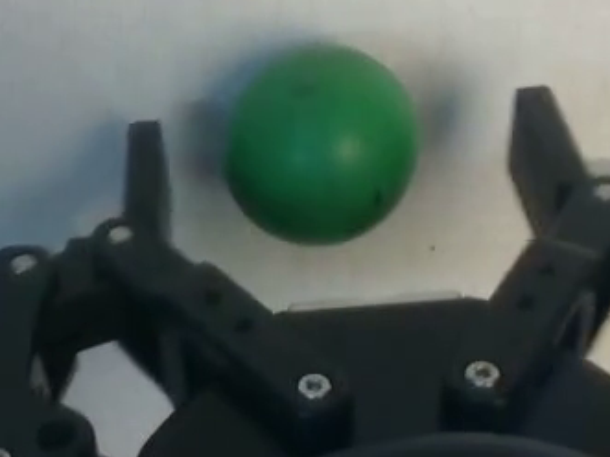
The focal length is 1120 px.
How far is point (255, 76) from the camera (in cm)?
25.8
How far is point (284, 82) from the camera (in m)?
0.234
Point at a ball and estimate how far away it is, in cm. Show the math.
Location: (321, 142)
Opposite edges: (282, 238), (357, 52)
Span in the image = √((357 - 282)² + (238 - 52)²) = 201 px
Real span ≈ 4.3 cm
Distance = focal length · real span / span in the image = 1120 · 4.3 / 201 = 24.0 cm
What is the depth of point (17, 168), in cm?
27.1
